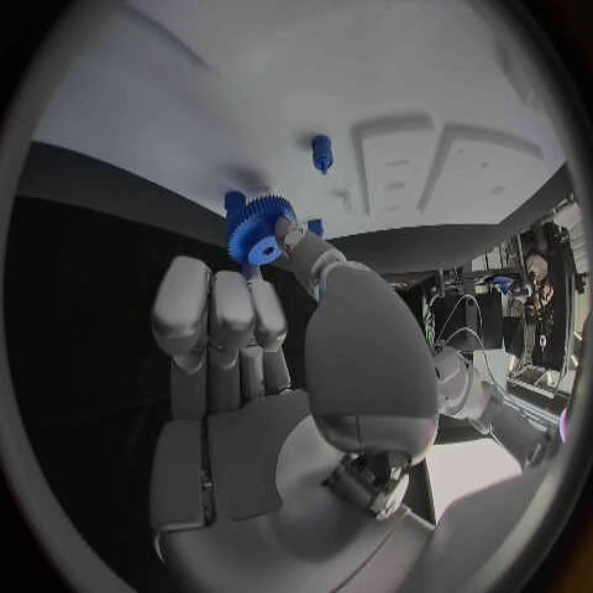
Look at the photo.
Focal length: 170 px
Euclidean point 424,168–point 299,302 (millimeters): 1210
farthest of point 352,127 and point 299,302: point 299,302
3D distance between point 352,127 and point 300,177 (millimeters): 59
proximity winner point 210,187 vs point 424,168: point 424,168
